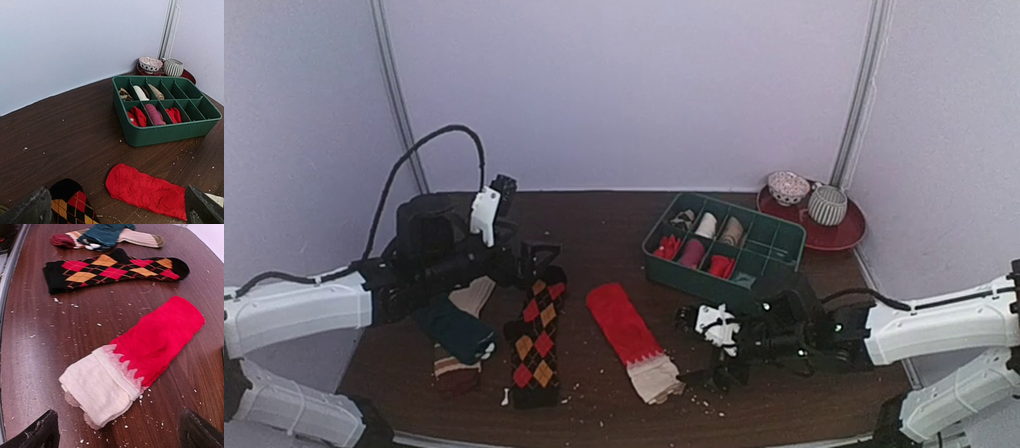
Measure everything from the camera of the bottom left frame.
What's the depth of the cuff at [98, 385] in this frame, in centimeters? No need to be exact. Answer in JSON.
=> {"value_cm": 18}
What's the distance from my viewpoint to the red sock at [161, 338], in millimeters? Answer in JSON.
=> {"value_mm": 228}
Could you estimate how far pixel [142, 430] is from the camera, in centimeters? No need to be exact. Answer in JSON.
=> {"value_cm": 17}
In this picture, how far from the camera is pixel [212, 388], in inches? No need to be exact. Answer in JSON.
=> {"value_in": 8}
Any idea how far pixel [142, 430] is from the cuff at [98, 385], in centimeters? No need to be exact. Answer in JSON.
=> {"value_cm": 8}
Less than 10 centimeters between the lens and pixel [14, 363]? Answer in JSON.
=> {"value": false}
